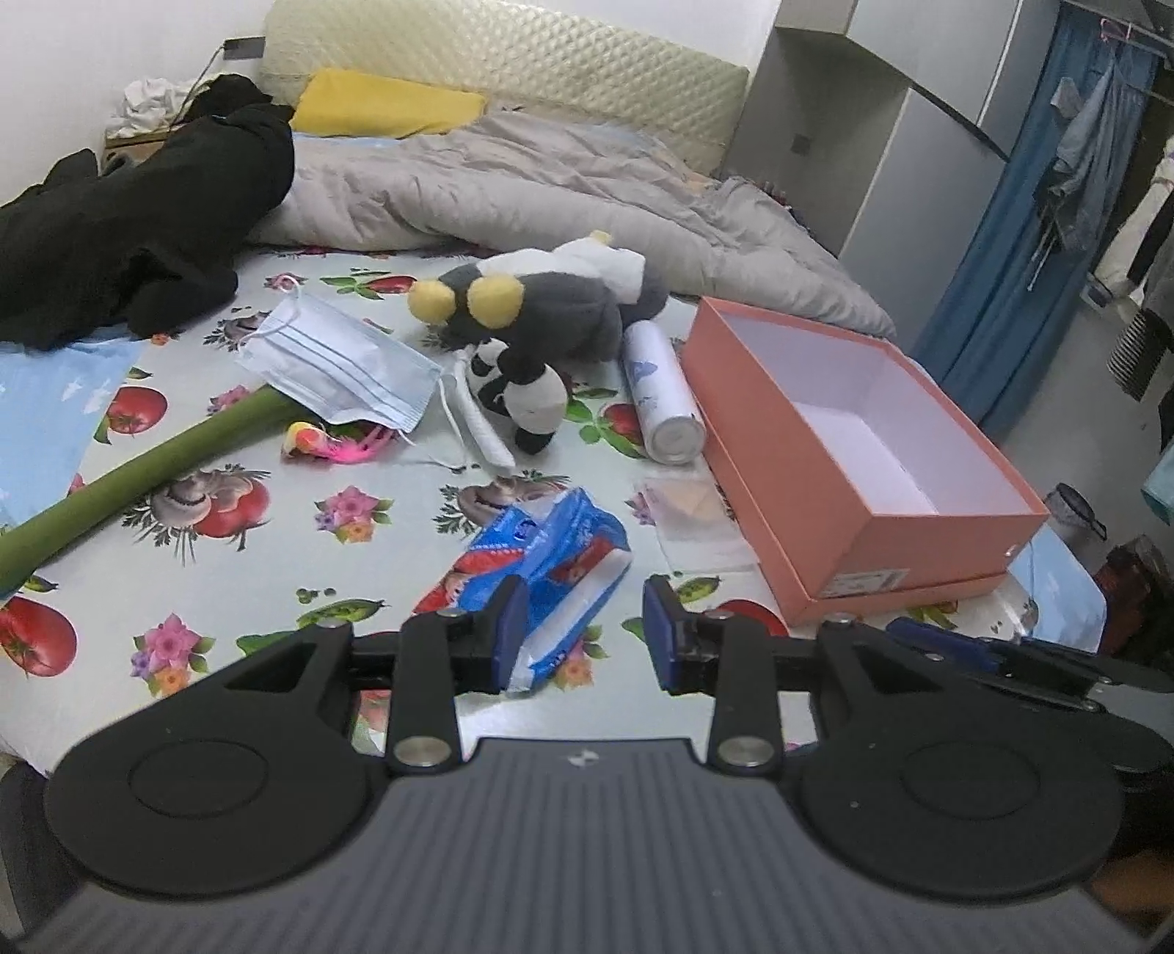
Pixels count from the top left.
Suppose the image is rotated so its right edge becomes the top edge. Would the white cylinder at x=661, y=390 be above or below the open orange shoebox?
Below
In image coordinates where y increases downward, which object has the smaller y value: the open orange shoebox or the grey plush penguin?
The grey plush penguin
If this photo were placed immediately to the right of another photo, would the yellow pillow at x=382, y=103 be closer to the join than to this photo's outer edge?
Yes
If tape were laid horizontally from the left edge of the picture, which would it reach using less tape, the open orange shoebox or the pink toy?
The pink toy
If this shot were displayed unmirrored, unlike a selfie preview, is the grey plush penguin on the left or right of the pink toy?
Right
